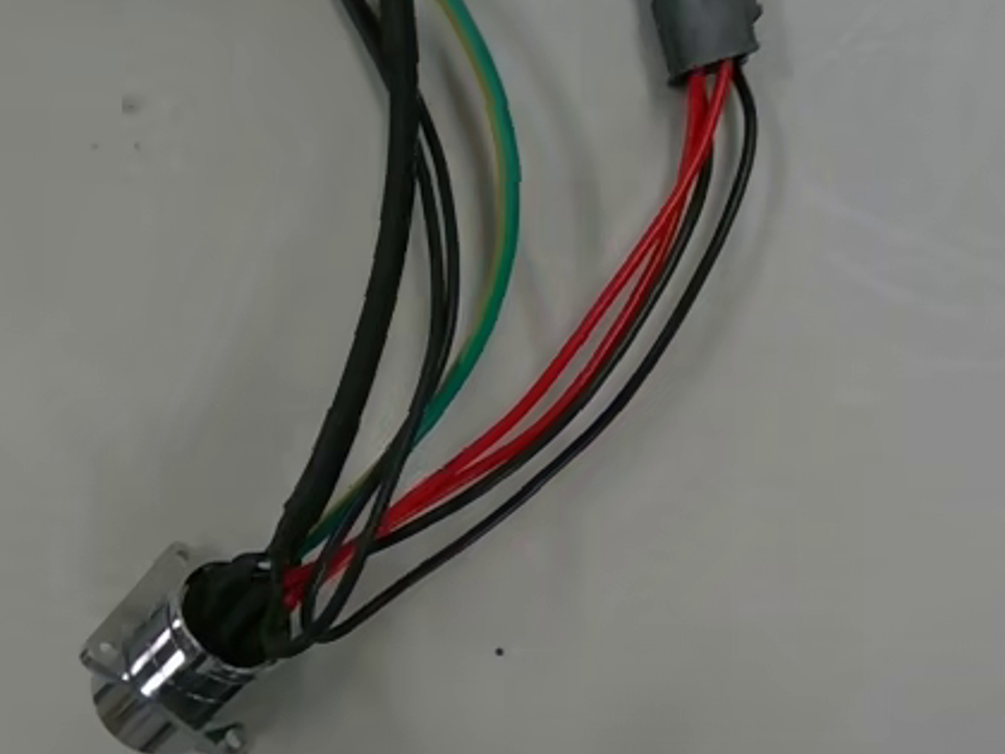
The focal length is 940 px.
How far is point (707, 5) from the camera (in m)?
0.159
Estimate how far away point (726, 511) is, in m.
0.176
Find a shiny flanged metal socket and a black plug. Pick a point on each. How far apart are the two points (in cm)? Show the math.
Shiny flanged metal socket: pixel (147, 671), depth ≈ 16.7 cm
Black plug: pixel (704, 1), depth ≈ 15.9 cm
Offset across the image ≈ 15.2 cm
Depth offset = 16.7 - 15.9 = 0.8 cm
Straight-line distance = √(offset across the image² + depth offset²) = √(15.2² + 0.8²) = 15.2 cm
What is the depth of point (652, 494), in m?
0.177
